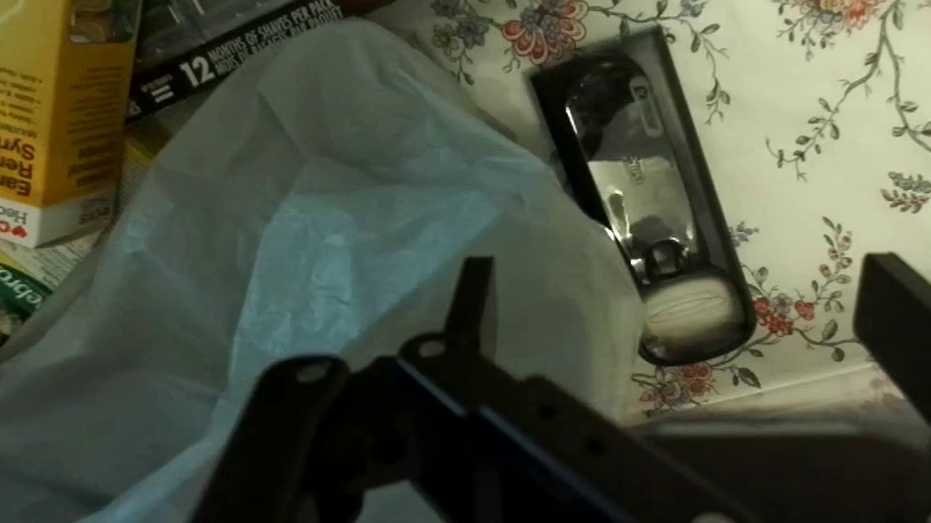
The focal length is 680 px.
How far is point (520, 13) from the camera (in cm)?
28.2
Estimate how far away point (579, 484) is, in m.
0.078
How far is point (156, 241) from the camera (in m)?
0.243
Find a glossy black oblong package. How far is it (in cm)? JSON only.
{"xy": [609, 96], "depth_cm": 28.3}
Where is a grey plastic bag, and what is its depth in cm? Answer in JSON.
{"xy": [334, 180], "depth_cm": 24.2}
